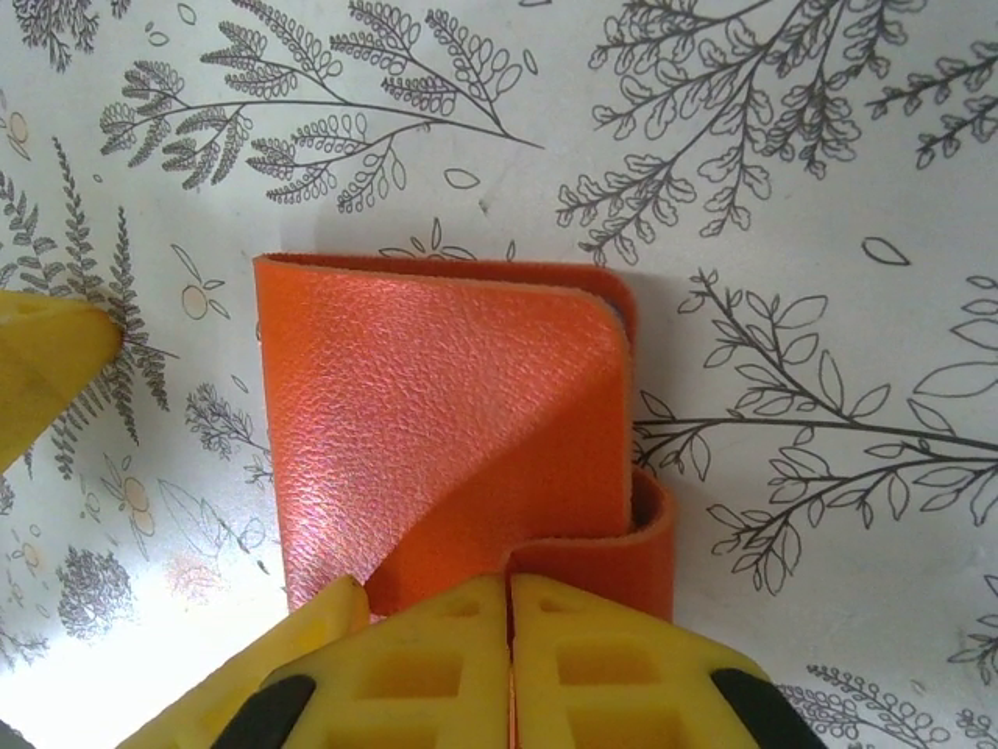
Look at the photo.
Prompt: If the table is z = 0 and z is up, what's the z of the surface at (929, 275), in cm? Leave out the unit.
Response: 0

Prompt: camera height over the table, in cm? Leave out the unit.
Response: 9

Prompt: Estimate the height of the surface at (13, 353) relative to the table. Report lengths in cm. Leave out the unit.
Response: 2

